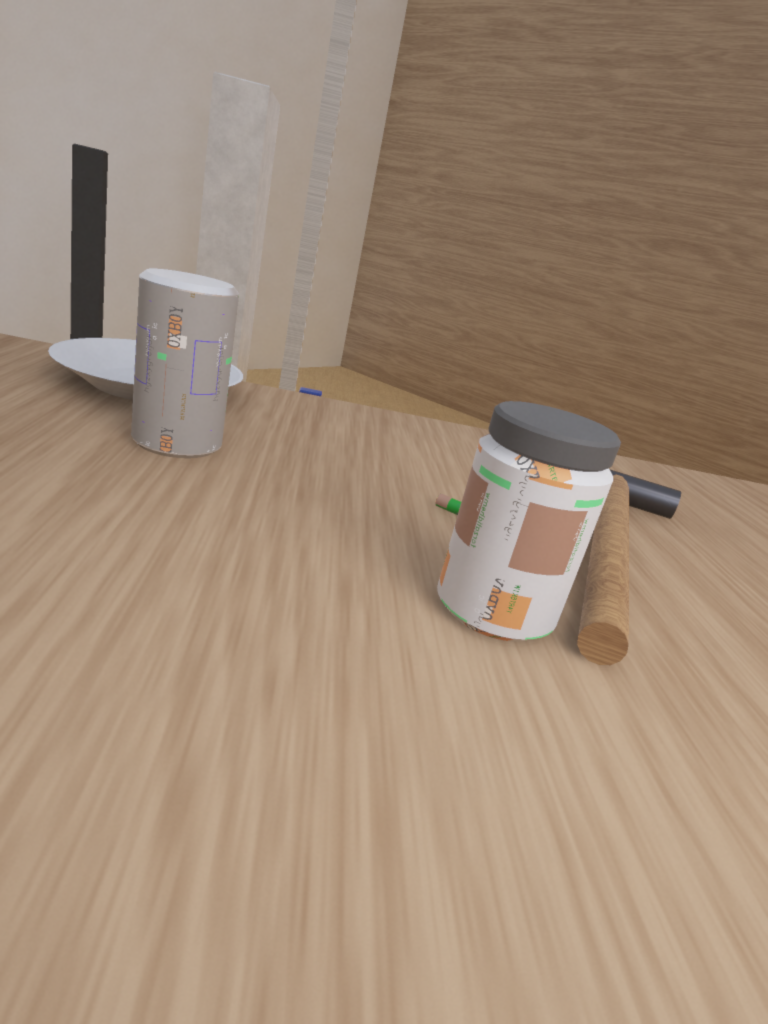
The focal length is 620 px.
[INFO] the jar at 526,519 width, estimated: 6.5 centimetres
[INFO] the jar at 526,519 distance from lens: 29.3 centimetres
[INFO] the jar at 526,519 size along longest axis: 12.1 centimetres
[INFO] the hammer at 612,566 observed depth: 37.9 centimetres
